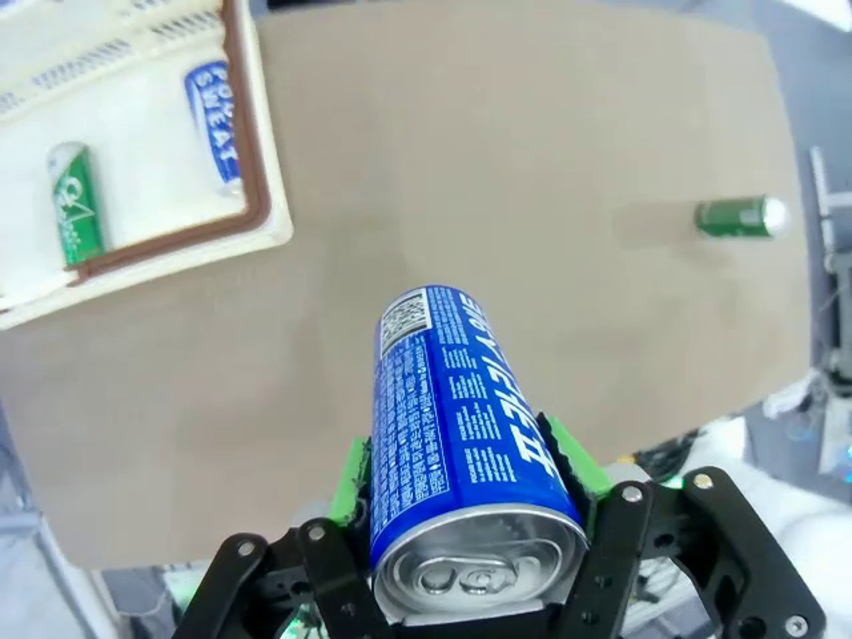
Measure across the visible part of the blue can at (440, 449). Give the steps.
True span ≈ 4.6 cm
Edges: (370, 454), (545, 443)
Span in pixels = √((545 - 370)² + (454 - 443)²) = 175 px
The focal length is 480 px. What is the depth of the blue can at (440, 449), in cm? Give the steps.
Distance from the camera = focal length · true span / span in pixels = 480 · 4.6 / 175 = 12.6 cm
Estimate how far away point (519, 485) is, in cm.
9.8
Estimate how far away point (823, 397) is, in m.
1.924
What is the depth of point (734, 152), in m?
0.574
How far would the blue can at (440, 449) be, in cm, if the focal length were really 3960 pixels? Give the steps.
Distance from the camera = focal length · true span / span in pixels = 3960 · 4.6 / 175 = 104.1 cm
